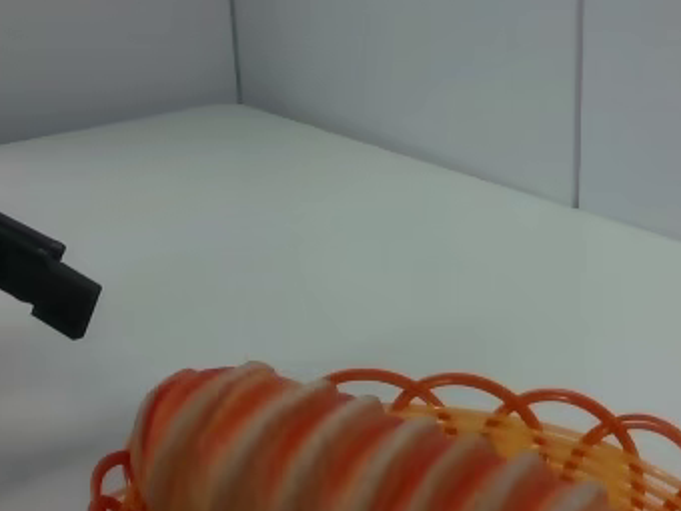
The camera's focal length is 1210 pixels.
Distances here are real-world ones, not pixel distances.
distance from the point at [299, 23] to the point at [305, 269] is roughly thirty-three centimetres
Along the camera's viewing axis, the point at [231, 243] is sixty-six centimetres out.
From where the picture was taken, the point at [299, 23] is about eighty-nine centimetres away.
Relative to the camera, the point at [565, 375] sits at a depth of forty-eight centimetres.
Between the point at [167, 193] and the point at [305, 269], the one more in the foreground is the point at [305, 269].
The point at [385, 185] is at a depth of seventy-five centimetres.
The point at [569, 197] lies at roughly sixty-eight centimetres from the camera.
